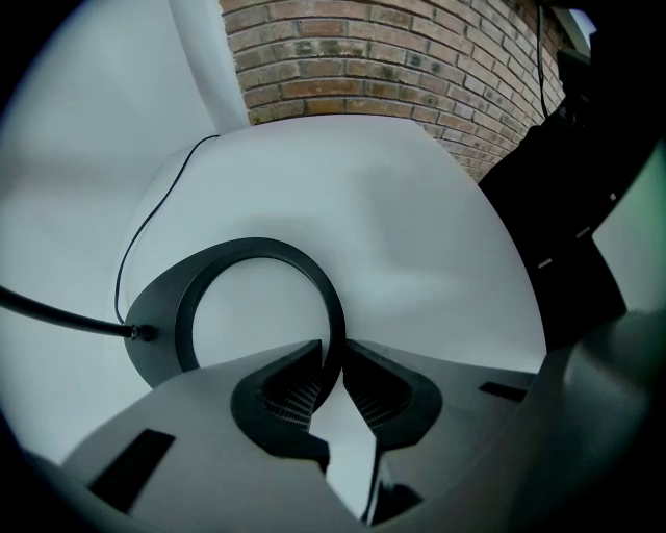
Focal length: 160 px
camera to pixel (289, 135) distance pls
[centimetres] 19.7
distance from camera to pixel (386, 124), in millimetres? 227
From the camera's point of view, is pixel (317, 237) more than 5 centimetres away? Yes
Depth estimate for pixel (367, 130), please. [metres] 0.208
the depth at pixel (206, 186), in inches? 6.1
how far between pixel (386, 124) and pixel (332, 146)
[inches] 6.0
